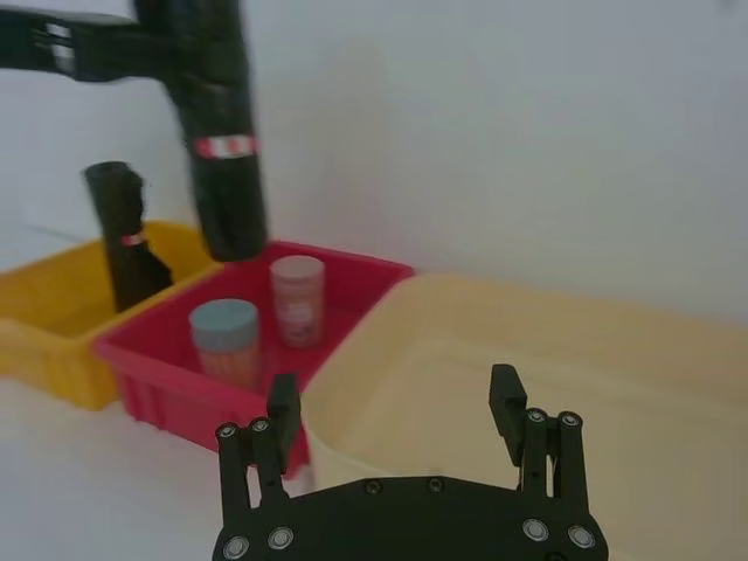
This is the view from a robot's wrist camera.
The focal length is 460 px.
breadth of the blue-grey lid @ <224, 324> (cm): 4.7
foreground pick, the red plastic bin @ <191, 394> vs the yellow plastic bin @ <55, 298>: red plastic bin
